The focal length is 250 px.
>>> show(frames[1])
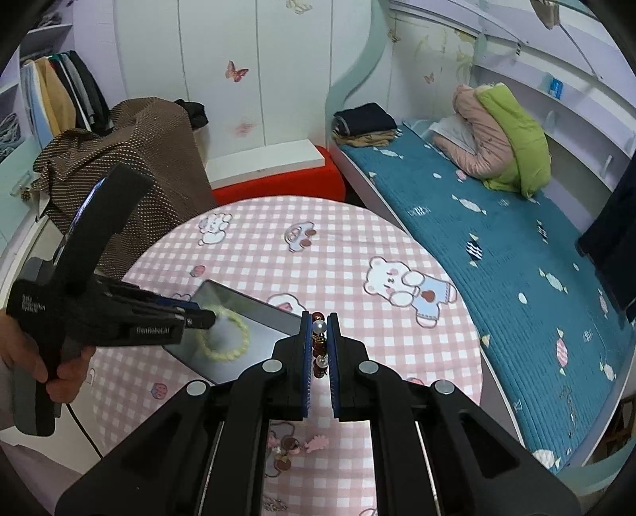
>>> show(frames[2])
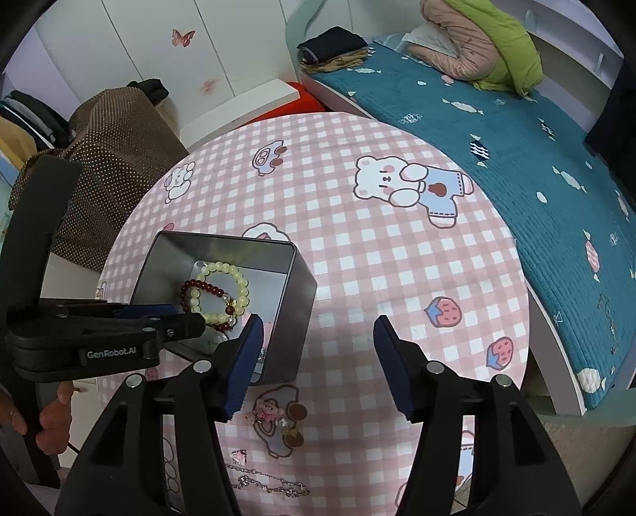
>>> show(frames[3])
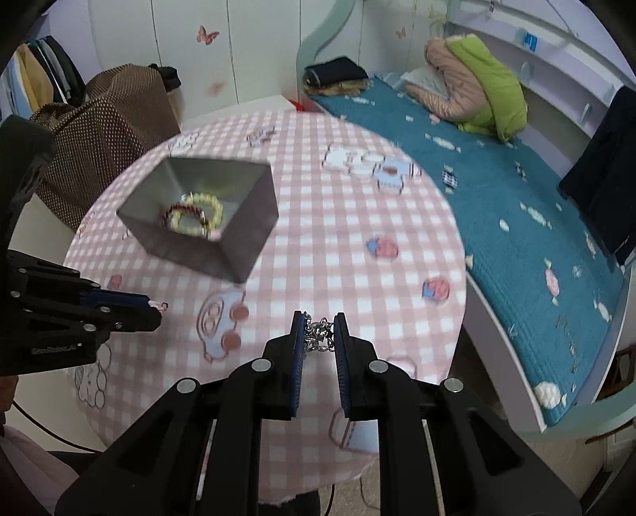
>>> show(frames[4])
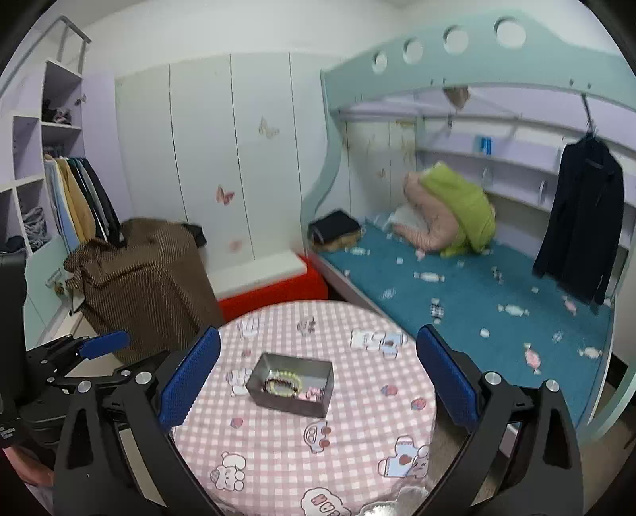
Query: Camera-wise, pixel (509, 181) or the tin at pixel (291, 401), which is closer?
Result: tin at pixel (291, 401)
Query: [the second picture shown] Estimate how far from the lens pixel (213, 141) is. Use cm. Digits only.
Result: 35.5
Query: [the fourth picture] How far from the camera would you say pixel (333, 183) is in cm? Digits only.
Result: 173.6
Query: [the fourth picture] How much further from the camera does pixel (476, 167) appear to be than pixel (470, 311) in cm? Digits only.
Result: 52.3
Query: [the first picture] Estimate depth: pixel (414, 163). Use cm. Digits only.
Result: 109.5
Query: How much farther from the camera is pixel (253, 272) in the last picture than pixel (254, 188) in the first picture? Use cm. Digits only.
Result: 39.7
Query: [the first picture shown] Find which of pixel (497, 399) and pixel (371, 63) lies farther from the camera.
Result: pixel (371, 63)
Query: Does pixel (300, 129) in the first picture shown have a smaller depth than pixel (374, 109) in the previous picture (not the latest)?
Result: no
